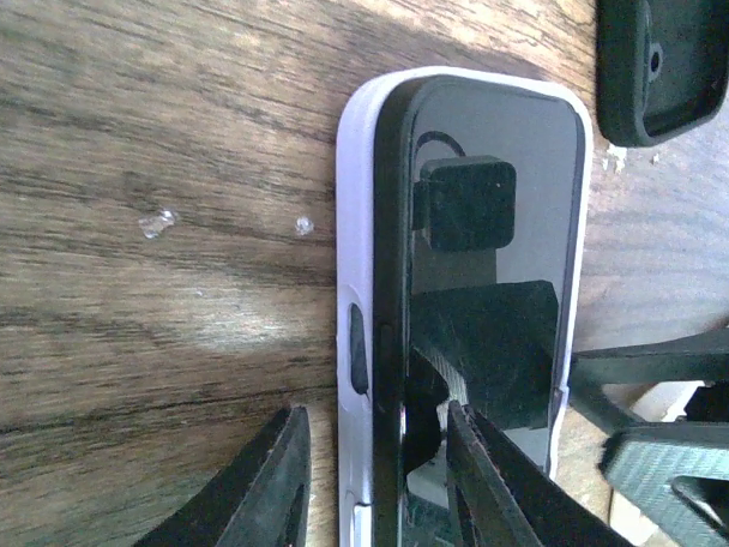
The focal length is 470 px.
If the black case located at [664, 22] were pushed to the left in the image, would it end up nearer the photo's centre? yes
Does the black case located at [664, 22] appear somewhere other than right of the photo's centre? no
